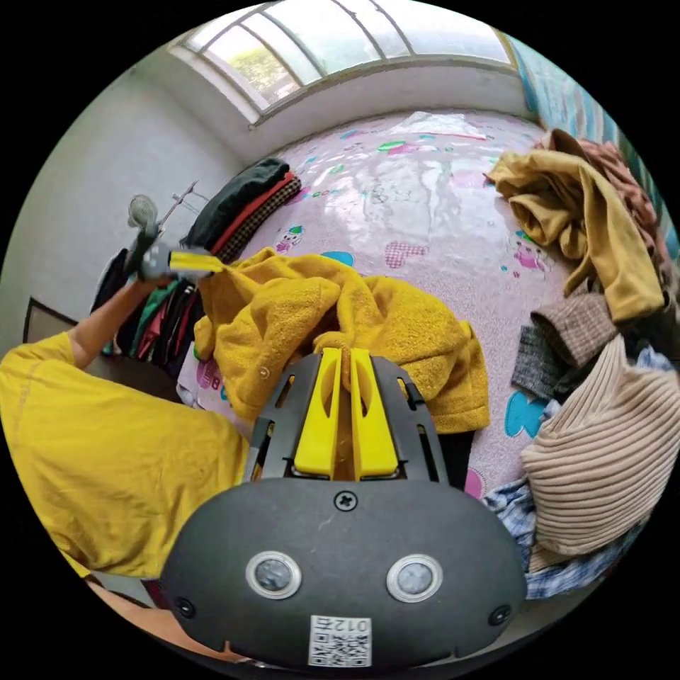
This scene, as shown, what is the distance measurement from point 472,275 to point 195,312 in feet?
3.116

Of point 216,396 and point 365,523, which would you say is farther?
point 216,396

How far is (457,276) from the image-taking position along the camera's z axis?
32.9 centimetres

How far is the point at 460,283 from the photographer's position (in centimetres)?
32.2

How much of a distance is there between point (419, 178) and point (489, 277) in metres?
0.421

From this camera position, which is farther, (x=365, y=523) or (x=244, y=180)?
(x=244, y=180)

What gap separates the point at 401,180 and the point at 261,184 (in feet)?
1.683

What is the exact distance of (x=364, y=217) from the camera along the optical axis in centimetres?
48.4

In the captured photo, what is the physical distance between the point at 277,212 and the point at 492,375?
935 mm

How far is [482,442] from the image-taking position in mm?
232

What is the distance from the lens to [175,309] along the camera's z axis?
0.641 meters

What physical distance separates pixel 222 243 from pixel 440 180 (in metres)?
0.839

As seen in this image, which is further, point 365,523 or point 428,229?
point 428,229

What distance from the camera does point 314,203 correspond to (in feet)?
2.043

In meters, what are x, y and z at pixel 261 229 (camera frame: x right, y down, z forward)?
(-0.333, -0.496, 0.719)

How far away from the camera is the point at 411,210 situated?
0.426 metres

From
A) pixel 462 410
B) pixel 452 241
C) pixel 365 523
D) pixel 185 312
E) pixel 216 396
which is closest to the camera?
pixel 365 523

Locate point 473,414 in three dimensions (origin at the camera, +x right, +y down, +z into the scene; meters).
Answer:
(0.189, 0.097, 0.229)

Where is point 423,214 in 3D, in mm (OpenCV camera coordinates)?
(212, -328, 406)

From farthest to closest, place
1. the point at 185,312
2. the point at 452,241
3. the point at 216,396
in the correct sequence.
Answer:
the point at 185,312, the point at 216,396, the point at 452,241

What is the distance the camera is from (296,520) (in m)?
0.038

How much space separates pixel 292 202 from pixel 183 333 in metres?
0.730

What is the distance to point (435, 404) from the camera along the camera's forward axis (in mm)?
261
